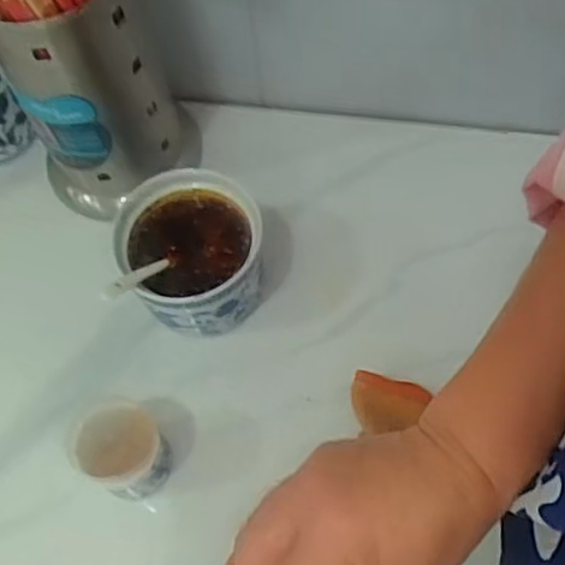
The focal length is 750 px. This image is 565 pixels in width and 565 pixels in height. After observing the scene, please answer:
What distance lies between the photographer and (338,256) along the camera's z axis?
55.4cm

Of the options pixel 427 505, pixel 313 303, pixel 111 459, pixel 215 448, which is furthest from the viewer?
pixel 313 303

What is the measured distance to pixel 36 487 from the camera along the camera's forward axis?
0.48 metres

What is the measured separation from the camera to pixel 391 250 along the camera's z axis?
1.812ft

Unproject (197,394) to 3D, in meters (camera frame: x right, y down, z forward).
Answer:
(-0.057, 0.076, 0.503)

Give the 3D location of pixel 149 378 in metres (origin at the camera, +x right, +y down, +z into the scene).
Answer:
(-0.091, 0.065, 0.513)

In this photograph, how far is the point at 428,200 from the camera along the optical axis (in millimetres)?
567

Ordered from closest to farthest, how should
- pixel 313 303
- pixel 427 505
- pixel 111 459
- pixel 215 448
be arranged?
pixel 427 505
pixel 111 459
pixel 215 448
pixel 313 303

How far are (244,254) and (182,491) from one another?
0.16 meters

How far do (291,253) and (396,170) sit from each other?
0.10 meters

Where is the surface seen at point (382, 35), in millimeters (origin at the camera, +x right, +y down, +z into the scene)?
(68, -167, 524)

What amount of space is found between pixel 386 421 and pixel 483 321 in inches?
4.34

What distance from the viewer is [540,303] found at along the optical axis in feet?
1.05

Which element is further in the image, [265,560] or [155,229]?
[155,229]

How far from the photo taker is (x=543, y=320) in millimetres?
318

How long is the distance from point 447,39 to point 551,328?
27.1 cm

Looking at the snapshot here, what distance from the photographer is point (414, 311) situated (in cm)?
52.4

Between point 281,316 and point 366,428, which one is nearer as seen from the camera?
point 366,428

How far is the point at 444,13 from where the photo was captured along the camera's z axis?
501 mm

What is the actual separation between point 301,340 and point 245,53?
212mm

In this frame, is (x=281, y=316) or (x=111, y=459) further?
(x=281, y=316)

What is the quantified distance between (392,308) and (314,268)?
2.56 inches

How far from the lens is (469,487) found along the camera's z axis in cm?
30.7
